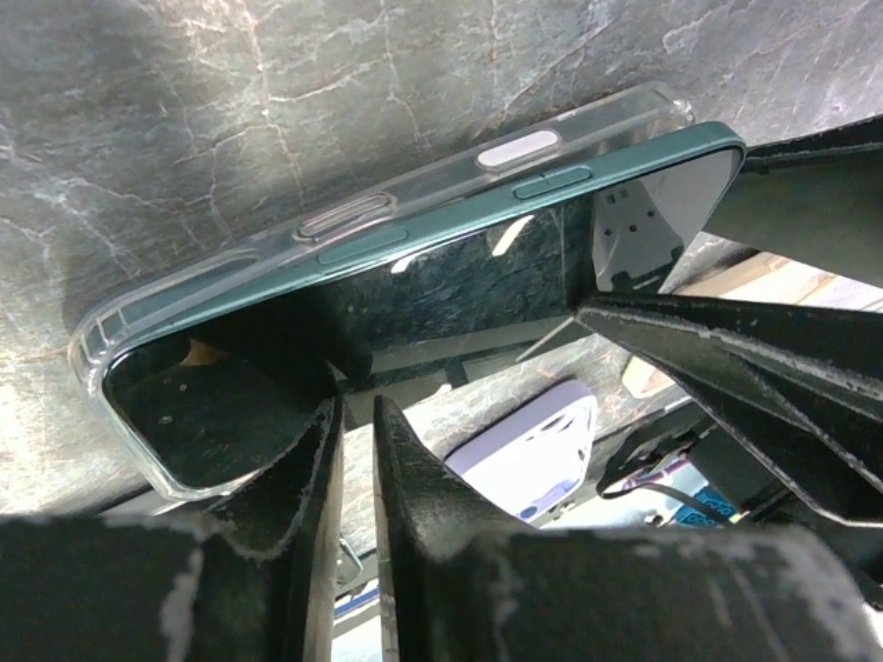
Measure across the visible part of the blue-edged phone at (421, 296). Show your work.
Real span ≈ 14.4 cm
Opposite edges: (122, 429), (742, 154)
Apparent span = √((742 − 122)² + (429 − 154)²) = 678 px
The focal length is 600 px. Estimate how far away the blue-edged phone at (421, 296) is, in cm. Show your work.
Depth = focal length × real span / apparent span = 600 × 14.4 / 678 = 12.7 cm
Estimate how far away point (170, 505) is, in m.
0.159
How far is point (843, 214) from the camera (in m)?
0.137
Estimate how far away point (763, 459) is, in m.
0.146
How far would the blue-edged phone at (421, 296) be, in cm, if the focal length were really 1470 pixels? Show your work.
Depth = focal length × real span / apparent span = 1470 × 14.4 / 678 = 31.2 cm
